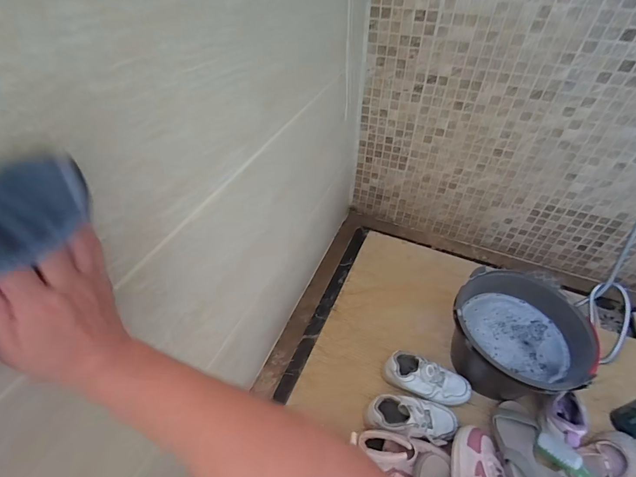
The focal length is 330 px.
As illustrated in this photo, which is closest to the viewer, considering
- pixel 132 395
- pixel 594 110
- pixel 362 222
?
pixel 132 395

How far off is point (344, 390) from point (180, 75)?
73.1 centimetres

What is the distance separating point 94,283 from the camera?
0.286m

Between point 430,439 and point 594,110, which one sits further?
point 594,110

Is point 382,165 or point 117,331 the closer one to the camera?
point 117,331

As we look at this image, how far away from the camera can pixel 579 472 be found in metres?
0.653

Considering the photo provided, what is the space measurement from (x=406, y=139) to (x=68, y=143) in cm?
91.3

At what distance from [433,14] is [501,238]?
2.355 ft

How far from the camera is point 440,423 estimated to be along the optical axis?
0.730m

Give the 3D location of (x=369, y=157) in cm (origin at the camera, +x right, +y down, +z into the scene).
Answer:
(17.2, -27.0, 110.8)

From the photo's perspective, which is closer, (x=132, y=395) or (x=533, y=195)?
(x=132, y=395)

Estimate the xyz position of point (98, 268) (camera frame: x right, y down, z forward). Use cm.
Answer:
(-19.5, 2.6, 29.5)

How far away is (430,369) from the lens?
0.786 metres

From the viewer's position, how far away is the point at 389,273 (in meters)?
1.047

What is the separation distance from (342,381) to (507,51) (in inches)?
34.37

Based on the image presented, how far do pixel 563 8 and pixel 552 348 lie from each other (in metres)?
0.731

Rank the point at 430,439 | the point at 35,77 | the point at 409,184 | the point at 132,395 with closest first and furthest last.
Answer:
the point at 35,77
the point at 132,395
the point at 430,439
the point at 409,184

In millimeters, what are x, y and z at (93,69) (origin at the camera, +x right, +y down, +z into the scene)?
(-180, -136, 266)

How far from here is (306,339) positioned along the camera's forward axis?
3.020 ft

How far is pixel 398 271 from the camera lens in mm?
1048

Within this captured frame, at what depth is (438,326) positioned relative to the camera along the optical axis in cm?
93.0

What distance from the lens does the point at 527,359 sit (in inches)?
28.82

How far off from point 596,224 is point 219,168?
41.90 inches
